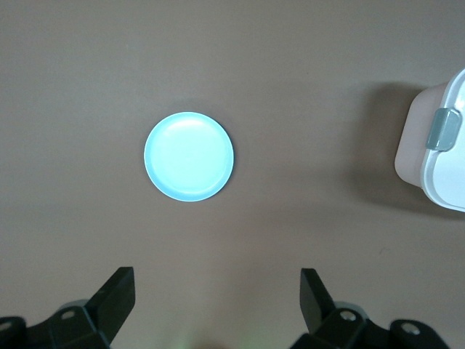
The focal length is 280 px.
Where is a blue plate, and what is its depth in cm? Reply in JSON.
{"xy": [189, 156], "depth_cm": 59.5}
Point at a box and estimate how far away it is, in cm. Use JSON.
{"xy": [436, 145], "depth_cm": 43.5}
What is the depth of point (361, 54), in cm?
56.1
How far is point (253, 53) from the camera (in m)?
0.56
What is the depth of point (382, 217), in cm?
61.4
